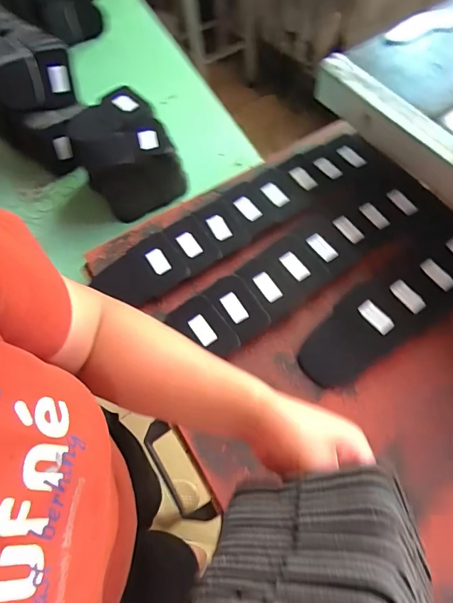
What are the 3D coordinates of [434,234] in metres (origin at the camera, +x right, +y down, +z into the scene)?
(0.299, -0.096, 0.593)

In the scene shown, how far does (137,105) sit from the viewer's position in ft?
2.338

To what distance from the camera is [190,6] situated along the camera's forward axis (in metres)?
1.716

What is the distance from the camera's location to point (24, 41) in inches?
28.36

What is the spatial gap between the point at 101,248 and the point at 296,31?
167.5cm

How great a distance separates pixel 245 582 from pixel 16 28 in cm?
91.8

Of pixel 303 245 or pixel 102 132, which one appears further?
pixel 102 132

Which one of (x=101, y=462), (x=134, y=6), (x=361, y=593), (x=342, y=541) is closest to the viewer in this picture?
(x=361, y=593)

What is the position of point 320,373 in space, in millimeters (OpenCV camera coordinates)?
(119, 92, 515)

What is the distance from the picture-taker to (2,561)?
223mm

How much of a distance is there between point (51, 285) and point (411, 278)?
45.4cm

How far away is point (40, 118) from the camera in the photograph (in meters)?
0.741

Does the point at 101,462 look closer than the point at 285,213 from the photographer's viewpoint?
Yes

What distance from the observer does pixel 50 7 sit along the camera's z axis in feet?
3.072

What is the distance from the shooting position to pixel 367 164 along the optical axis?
0.664 m

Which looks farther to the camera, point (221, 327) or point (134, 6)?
point (134, 6)

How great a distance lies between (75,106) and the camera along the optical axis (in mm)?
763

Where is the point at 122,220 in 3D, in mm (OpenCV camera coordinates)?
(-191, -148, 753)

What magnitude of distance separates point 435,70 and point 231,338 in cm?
48.1

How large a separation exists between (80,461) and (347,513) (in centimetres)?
18.0

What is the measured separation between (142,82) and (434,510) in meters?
1.147

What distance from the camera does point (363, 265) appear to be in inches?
22.68

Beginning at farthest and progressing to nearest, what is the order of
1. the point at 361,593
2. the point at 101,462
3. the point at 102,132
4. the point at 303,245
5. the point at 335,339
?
the point at 102,132
the point at 303,245
the point at 335,339
the point at 101,462
the point at 361,593
